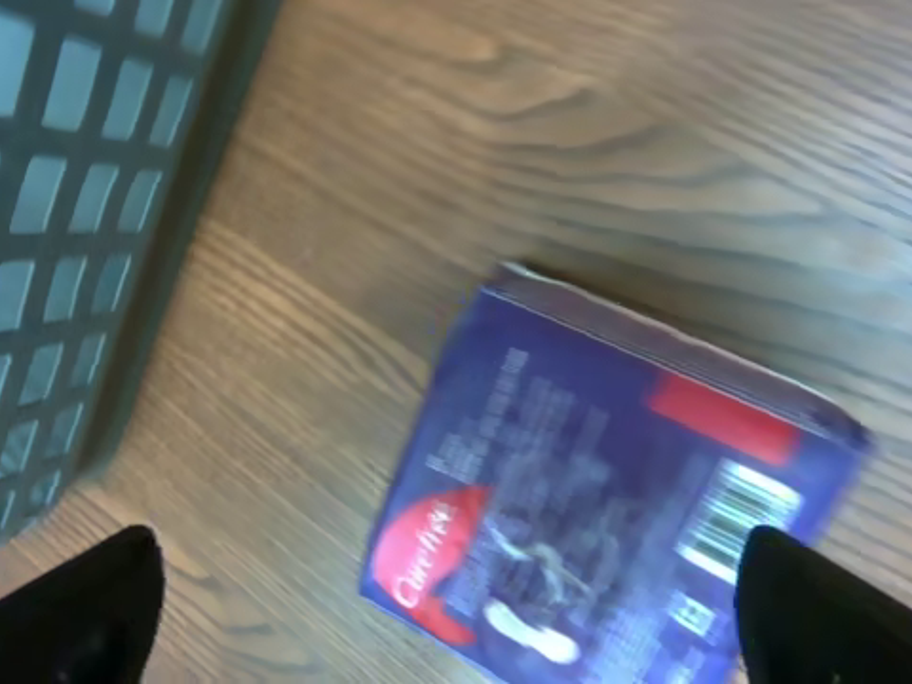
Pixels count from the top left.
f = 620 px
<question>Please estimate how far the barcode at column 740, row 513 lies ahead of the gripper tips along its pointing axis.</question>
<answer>Approximately 2.4 inches.</answer>
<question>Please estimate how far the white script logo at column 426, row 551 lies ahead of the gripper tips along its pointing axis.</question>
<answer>Approximately 3.3 inches.</answer>
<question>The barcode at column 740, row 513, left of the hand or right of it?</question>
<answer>Right.</answer>
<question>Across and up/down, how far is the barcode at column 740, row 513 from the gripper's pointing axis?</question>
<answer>Right: 3.4 inches, then down: 1.8 inches.</answer>
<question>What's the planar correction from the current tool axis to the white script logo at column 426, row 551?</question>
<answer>Left: 0.1 inches, then down: 3.2 inches.</answer>
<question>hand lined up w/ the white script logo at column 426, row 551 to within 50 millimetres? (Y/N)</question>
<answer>N.</answer>
